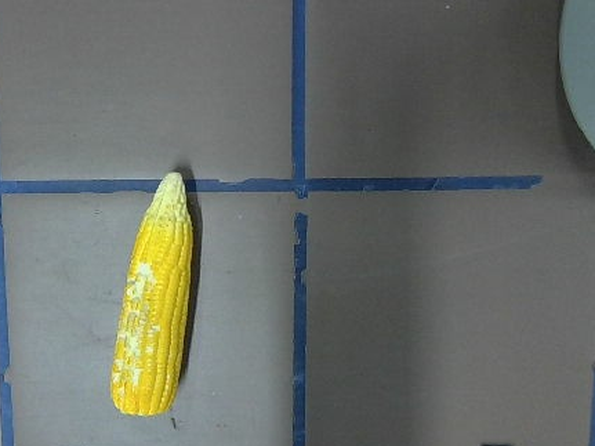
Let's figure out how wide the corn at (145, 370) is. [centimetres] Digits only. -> 4.6
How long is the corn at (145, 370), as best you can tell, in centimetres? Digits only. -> 18.1
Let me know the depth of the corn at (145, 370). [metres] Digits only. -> 0.471
